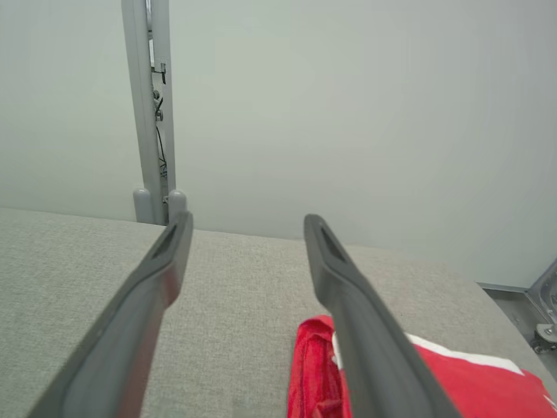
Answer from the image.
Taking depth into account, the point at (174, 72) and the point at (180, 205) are 281 millimetres apart.
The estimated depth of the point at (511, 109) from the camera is 536 millimetres.
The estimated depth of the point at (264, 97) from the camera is 509 millimetres.
